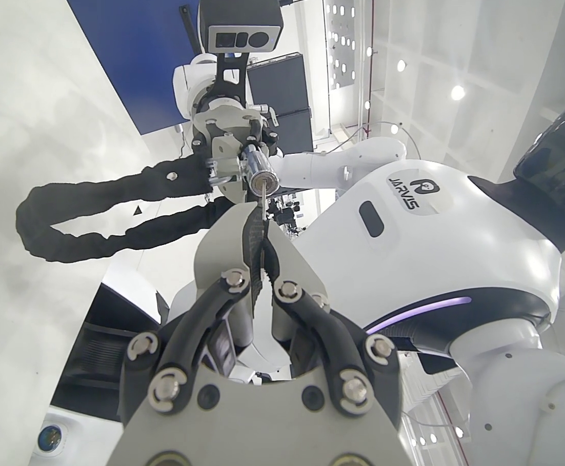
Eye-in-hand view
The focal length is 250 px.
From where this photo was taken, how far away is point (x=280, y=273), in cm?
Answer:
That's 9.9 centimetres.
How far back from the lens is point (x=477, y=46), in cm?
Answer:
About 337.8 centimetres from the camera.
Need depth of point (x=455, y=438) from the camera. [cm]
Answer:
Somewhere near 404.3 centimetres.
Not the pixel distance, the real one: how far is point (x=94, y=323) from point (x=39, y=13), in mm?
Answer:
Somewhere around 750 millimetres.
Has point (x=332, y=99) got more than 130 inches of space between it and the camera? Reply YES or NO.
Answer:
YES
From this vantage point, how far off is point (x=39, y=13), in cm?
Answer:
It's 29.4 centimetres away.
